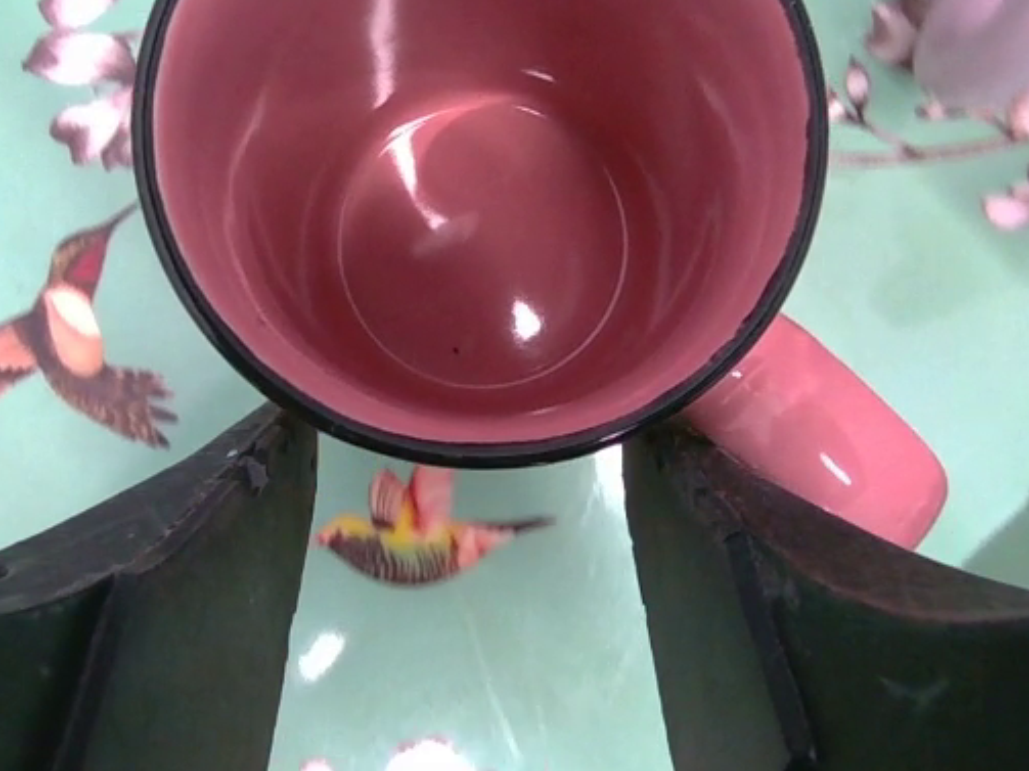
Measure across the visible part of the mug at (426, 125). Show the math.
Actual size ≈ 7.8 cm
Edges: (138, 76), (821, 192)
Apparent size = √((821 − 138)² + (192 − 76)²) = 693 px
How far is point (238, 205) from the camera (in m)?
0.12
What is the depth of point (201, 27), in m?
0.11
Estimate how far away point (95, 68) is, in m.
0.23
